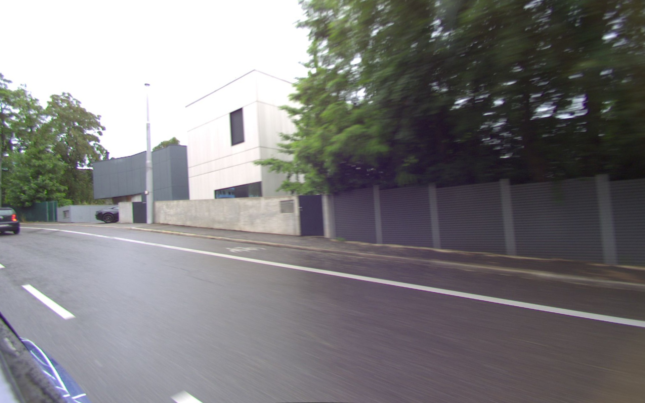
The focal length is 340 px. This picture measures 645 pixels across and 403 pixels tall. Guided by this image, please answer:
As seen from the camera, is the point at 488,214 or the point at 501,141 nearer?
the point at 488,214

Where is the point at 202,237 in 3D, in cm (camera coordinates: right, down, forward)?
(-478, 148, 1387)

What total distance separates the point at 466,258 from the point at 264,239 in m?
6.94

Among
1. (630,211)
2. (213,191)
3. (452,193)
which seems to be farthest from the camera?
(213,191)

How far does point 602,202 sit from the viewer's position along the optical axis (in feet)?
22.7

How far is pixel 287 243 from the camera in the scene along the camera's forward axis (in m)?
11.1

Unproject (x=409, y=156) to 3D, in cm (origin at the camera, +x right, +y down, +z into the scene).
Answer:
(268, -125, 979)

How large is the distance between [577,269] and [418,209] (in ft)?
12.8

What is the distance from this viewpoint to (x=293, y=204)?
12798mm

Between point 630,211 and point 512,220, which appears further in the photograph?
point 512,220

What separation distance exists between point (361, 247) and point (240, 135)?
10.8 m

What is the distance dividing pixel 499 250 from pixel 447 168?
2.32 m

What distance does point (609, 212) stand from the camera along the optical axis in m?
6.84

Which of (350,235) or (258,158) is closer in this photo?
(350,235)

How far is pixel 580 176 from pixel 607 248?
7.67ft

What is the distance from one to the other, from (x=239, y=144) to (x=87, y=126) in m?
32.5

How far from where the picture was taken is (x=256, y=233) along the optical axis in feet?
46.0

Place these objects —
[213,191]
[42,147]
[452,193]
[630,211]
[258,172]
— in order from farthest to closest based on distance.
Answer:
[42,147] > [213,191] > [258,172] > [452,193] > [630,211]

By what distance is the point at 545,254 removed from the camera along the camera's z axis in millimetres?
7566

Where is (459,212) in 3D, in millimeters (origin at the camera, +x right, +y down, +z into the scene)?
(3718, 316, 8805)

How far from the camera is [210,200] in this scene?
648 inches

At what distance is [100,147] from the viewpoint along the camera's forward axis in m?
40.6

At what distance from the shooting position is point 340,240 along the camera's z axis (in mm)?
11047
